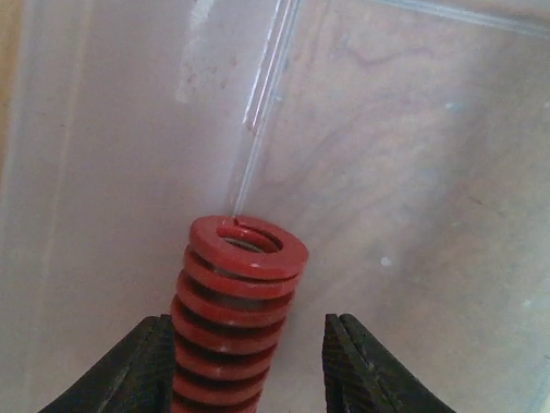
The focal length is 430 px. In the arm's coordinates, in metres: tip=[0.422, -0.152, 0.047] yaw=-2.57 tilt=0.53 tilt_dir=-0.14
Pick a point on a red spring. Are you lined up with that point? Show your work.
Red spring: at (244, 263)
Spot straight below the gripper: (250, 330)
Offset right in the image ≈ -0.001 m
Offset up in the image ≈ 0.016 m
Image right, in the arm's axes = (cos(yaw), sin(yaw)) = (cos(-2.57), sin(-2.57)) = (-0.841, -0.541)
Image up, in the arm's axes = (-sin(yaw), cos(yaw)) = (0.541, -0.841)
Move = offset right * image right + offset up * image up = -0.001 * (-0.841, -0.541) + 0.016 * (0.541, -0.841) = (0.009, -0.013) m
Goal = tip + move = (0.422, -0.152) + (0.009, -0.013) = (0.431, -0.165) m
Length of the move = sqrt(0.009^2 + (-0.013)^2) = 0.016 m
Lined up (within 0.02 m)? 0.016 < 0.02, so yes
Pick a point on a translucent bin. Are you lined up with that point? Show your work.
Translucent bin: at (363, 85)
Spot straight below the gripper: (250, 330)
Offset right in the image ≈ 0.020 m
Offset up in the image ≈ 0.056 m
Image right, in the arm's axes = (cos(yaw), sin(yaw)) = (cos(-2.57), sin(-2.57)) = (-0.841, -0.541)
Image up, in the arm's axes = (-sin(yaw), cos(yaw)) = (0.541, -0.841)
Move = offset right * image right + offset up * image up = 0.020 * (-0.841, -0.541) + 0.056 * (0.541, -0.841) = (0.013, -0.058) m
Goal = tip + move = (0.422, -0.152) + (0.013, -0.058) = (0.435, -0.210) m
Length of the move = sqrt(0.013^2 + (-0.058)^2) = 0.059 m
Lined up (within 0.02 m)? 0.059 >= 0.02, so no
